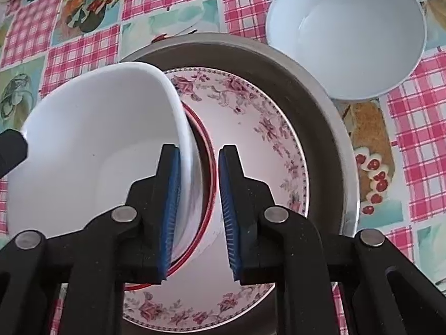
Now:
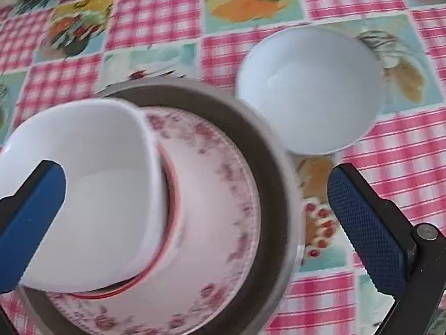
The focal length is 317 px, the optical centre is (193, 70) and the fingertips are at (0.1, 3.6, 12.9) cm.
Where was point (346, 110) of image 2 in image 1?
[389, 47]
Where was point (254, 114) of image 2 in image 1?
[288, 61]
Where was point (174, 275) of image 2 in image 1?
[219, 251]
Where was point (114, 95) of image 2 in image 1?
[135, 60]
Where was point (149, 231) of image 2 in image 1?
[188, 204]
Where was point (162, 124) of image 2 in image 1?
[190, 86]
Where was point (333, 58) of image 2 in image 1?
out of view
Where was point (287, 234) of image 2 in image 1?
[343, 187]
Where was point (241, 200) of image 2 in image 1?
[286, 159]
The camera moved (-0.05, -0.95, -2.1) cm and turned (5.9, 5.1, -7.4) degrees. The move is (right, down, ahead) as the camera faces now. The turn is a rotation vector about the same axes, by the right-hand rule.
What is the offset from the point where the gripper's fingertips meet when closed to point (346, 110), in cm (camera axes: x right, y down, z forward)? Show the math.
Same point in image 1: (389, 47)
Lens distortion: too large to triangulate
Estimated depth ≈ 23.3 cm
Right of the camera ≈ 12.4 cm
Down from the camera ≈ 3.2 cm
Offset = (right, down, depth) - fingertips = (12.4, 3.2, 23.3) - (0.1, 3.6, 12.9) = (12.3, -0.4, 10.4) cm
Would the fingertips close on that exact spot? no
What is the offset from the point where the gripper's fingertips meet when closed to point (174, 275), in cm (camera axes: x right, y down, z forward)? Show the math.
Same point in image 1: (219, 251)
Lens distortion: too large to triangulate
Estimated depth ≈ 18.6 cm
Right of the camera ≈ -1.3 cm
Down from the camera ≈ 14.2 cm
Offset = (right, down, depth) - fingertips = (-1.3, 14.2, 18.6) - (0.1, 3.6, 12.9) = (-1.4, 10.6, 5.7) cm
Would the fingertips close on that exact spot? no
